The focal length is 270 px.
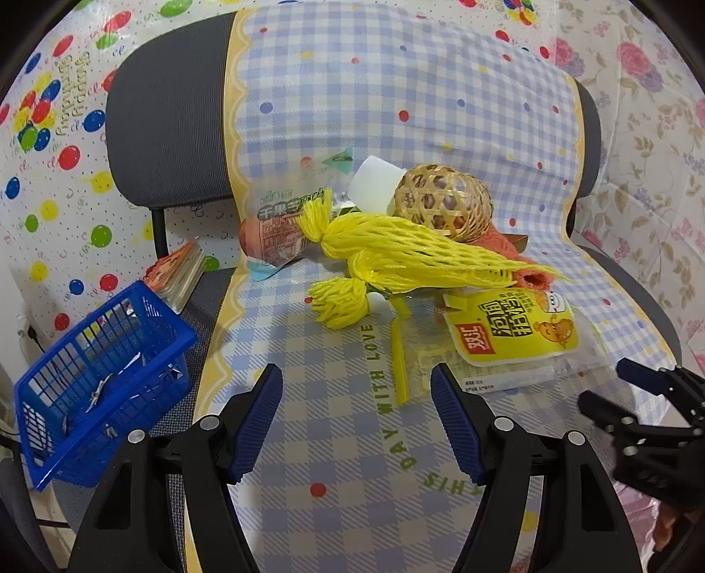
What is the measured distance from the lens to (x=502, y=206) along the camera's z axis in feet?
1.223

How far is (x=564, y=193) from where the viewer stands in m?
0.361

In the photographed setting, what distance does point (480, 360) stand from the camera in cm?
16.9

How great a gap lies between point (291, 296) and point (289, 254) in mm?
51

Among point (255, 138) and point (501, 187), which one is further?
point (501, 187)

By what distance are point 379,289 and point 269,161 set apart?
0.201m

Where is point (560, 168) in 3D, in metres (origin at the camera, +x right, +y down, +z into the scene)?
(0.359, -0.230, 0.330)

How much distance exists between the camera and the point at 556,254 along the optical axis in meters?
0.360

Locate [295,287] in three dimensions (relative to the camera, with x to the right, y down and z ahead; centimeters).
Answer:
(-6.1, -1.3, 27.4)

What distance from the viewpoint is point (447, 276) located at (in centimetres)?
18.3

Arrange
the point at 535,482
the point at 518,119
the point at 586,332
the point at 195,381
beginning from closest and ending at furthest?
the point at 535,482
the point at 195,381
the point at 586,332
the point at 518,119

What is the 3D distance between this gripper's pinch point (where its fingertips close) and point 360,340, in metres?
0.084

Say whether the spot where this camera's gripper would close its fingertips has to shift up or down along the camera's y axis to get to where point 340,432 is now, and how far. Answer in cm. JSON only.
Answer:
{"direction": "down", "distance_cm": 4.9}

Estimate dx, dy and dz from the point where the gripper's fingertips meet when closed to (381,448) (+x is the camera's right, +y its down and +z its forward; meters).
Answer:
(0.017, 0.056, 0.017)

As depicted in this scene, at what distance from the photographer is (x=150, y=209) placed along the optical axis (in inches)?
10.65

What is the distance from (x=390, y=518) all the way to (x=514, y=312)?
17.5 centimetres

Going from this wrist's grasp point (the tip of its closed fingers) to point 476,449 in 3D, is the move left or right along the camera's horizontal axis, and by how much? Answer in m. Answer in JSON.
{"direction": "right", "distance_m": 0.036}

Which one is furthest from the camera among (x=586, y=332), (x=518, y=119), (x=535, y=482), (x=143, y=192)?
(x=518, y=119)

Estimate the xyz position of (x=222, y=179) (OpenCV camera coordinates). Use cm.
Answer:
(-15.8, -14.4, 27.4)

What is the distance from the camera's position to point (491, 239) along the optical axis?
0.983 ft

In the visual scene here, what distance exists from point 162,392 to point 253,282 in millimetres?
162

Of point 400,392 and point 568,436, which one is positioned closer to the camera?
point 568,436

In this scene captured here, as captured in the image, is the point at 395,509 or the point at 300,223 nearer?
the point at 395,509

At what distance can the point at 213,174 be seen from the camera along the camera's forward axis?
0.266 meters

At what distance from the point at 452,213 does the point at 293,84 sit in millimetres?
227

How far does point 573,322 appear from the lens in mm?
182

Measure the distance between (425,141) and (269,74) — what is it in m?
0.206
